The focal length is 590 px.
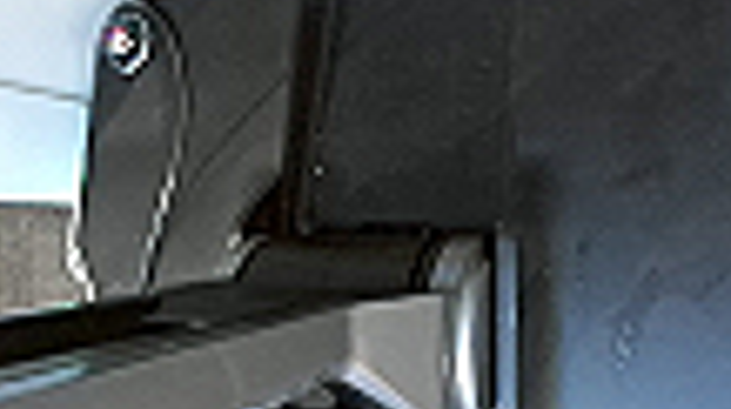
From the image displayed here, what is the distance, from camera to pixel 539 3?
16.76 inches

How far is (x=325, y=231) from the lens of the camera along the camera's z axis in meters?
0.498

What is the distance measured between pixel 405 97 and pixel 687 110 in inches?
8.71

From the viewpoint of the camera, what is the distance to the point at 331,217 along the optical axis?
19.63 inches

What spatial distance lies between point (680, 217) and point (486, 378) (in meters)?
0.163

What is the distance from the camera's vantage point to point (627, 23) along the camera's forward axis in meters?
0.395

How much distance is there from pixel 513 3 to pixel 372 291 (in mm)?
288

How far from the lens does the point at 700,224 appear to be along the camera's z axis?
35.4 centimetres

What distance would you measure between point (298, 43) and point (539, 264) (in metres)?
0.285

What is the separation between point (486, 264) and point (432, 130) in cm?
15.4

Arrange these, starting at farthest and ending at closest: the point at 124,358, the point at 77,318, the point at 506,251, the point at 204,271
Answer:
the point at 204,271, the point at 506,251, the point at 77,318, the point at 124,358

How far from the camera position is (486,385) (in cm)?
34.9

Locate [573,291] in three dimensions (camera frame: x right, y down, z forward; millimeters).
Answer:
(140, 59, 381)

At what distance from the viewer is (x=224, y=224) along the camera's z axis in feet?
1.698

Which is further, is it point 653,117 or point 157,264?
point 157,264

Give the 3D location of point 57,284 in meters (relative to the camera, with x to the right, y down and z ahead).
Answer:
(-0.494, 0.131, 0.997)

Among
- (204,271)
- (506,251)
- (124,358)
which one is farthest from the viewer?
(204,271)

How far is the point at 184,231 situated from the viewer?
53.6 centimetres

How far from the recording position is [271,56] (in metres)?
0.525

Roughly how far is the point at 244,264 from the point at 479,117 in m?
0.212

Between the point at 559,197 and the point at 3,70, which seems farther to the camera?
the point at 3,70

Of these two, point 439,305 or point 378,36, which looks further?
point 378,36

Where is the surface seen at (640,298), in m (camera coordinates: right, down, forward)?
(0.179, 0.061, 0.363)
